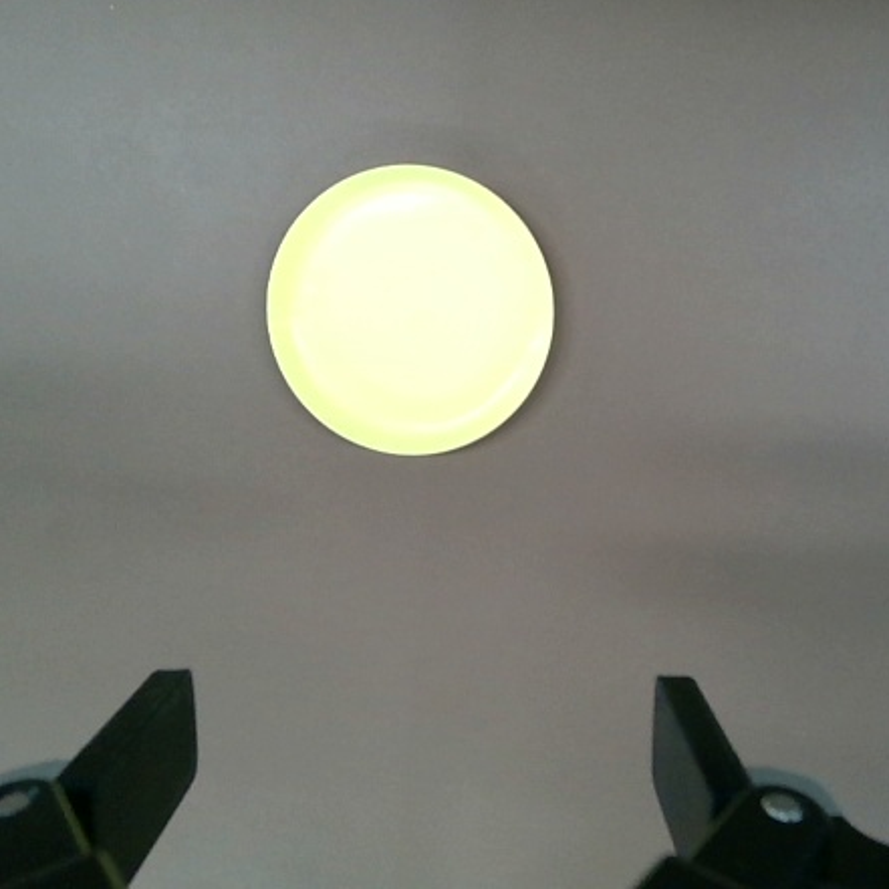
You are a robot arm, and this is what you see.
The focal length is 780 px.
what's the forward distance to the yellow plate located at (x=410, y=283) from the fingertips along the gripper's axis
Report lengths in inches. 14.2 inches
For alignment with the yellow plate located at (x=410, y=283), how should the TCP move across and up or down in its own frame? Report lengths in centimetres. left: 3.5 centimetres, then up: 10.0 centimetres
